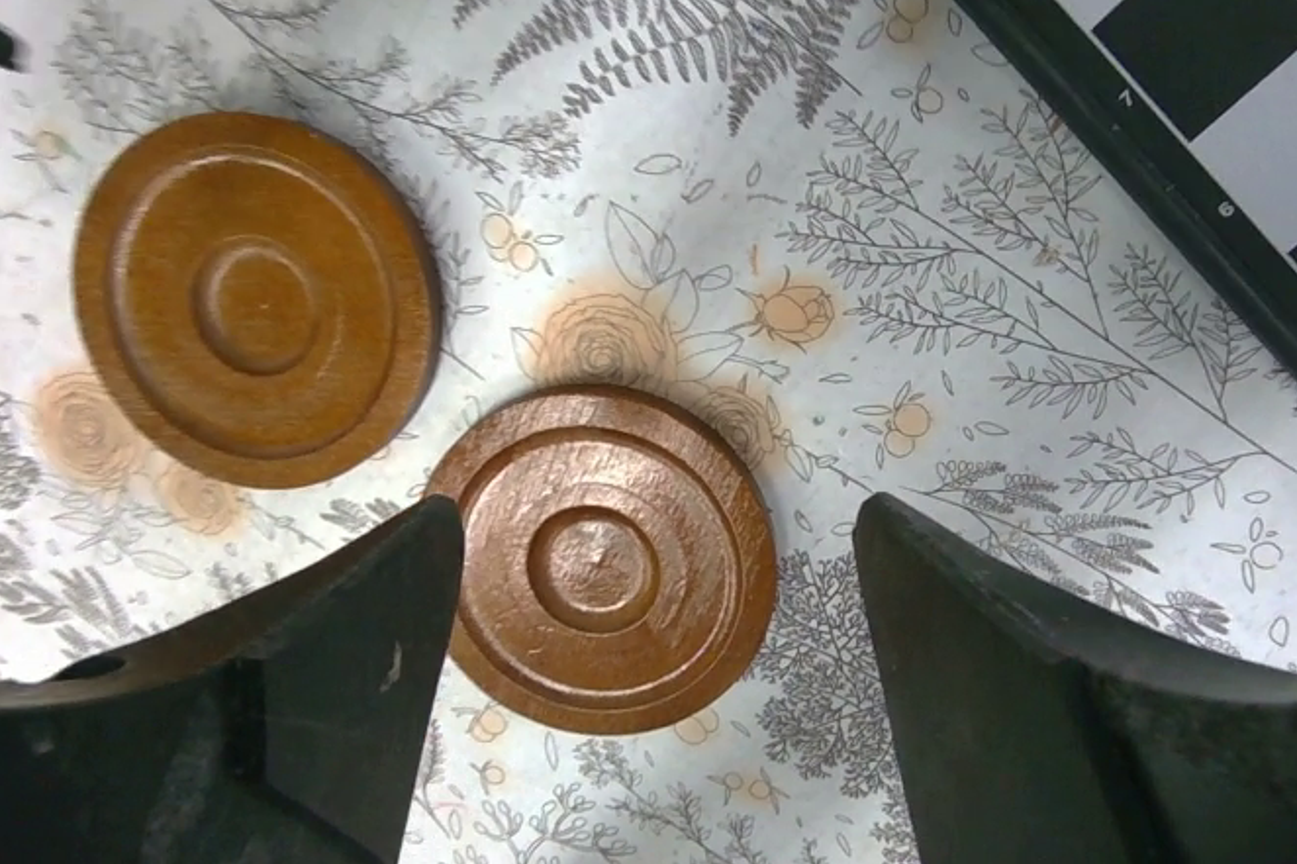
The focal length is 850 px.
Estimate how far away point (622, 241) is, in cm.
23.8
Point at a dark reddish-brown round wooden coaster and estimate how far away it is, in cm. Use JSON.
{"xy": [253, 275], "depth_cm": 24.7}
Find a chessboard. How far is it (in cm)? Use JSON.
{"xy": [1250, 59], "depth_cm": 19.1}
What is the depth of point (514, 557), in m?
0.254
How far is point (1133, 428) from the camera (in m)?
0.232
